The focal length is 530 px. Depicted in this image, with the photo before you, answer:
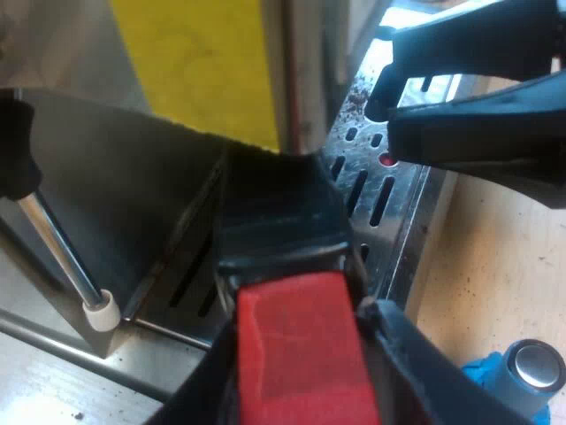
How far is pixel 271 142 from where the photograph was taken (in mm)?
93

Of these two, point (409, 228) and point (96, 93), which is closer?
point (96, 93)

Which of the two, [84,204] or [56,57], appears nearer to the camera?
[56,57]

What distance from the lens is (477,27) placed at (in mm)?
245

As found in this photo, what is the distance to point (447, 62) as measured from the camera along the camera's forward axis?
262 millimetres

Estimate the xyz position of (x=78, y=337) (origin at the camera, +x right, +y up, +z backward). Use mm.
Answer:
(-99, -52, -253)

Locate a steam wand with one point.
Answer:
[62,257]

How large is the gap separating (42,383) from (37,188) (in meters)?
0.12

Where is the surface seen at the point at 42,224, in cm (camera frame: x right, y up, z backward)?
(-8.5, 0.1, -18.5)

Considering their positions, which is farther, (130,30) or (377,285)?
(377,285)

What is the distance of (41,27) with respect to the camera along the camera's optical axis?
0.10 metres

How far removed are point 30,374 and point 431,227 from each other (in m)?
0.22

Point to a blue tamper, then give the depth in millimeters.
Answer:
(522, 372), 229 millimeters

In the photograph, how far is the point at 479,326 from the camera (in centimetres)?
30.9

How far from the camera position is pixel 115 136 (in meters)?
0.22

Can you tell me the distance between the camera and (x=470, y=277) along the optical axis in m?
0.33

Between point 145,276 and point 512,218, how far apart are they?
0.763ft

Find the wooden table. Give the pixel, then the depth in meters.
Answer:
(495, 257), 0.334 meters

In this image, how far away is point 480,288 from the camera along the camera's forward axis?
32.3 centimetres

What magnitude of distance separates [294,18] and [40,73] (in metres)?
0.06
